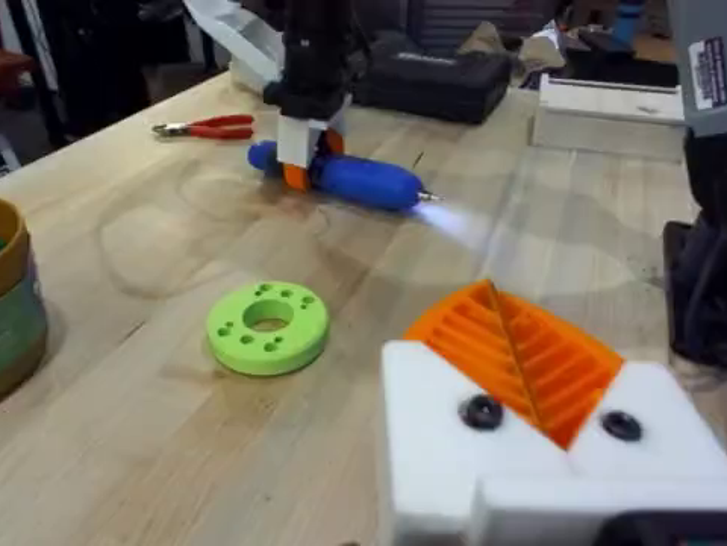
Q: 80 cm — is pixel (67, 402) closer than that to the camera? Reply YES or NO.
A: YES
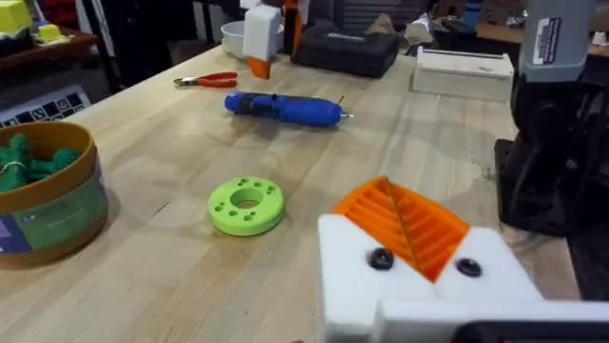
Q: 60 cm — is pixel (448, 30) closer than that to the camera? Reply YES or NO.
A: NO
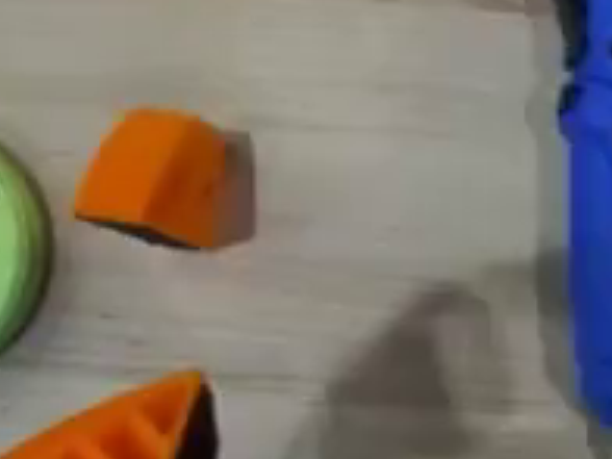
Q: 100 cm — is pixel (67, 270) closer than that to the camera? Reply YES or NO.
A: YES
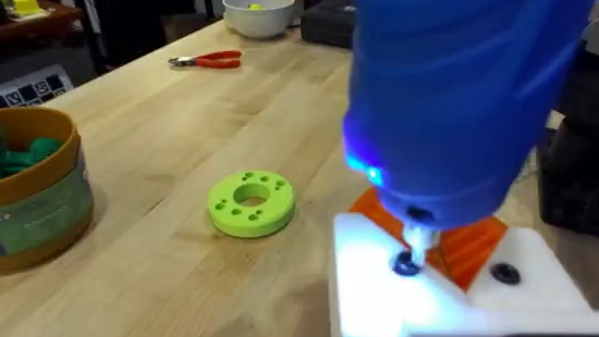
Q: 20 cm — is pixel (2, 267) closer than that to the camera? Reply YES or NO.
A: NO
